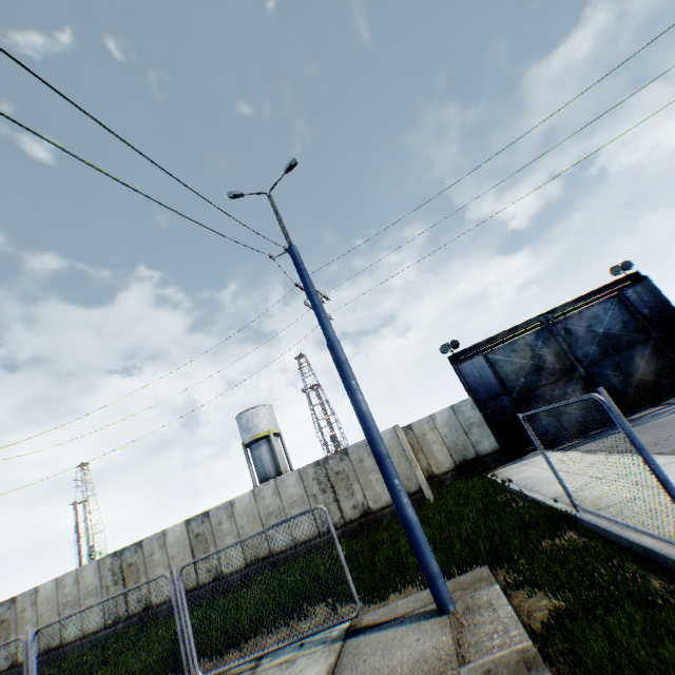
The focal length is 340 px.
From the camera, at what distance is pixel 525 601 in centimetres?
513

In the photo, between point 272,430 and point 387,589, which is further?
point 272,430

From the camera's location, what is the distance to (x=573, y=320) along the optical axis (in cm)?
1828

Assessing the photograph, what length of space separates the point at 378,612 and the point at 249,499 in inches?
426

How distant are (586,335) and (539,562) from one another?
16023mm

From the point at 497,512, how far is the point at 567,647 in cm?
574

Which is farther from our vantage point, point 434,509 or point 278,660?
point 434,509

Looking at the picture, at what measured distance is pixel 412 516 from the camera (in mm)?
5922

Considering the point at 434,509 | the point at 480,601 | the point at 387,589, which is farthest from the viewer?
the point at 434,509

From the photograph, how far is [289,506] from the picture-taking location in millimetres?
15383

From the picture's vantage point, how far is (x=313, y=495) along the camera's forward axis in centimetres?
1530

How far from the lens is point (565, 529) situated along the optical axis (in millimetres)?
6980

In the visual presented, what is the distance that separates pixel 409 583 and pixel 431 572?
2.79 metres

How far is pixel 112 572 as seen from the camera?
53.4 ft

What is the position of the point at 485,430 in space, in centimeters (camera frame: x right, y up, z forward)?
(769, -484, 1752)

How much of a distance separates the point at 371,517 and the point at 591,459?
850 centimetres

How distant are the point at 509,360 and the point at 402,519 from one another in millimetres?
15008

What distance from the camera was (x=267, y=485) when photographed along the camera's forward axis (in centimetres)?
1588

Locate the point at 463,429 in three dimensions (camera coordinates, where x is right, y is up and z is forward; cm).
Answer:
(663, -486, 1777)

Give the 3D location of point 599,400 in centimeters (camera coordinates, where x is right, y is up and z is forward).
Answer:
(345, -83, 445)

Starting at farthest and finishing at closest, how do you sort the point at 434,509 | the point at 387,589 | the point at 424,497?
the point at 424,497 → the point at 434,509 → the point at 387,589

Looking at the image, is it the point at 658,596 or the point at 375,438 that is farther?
the point at 375,438

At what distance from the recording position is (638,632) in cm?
328
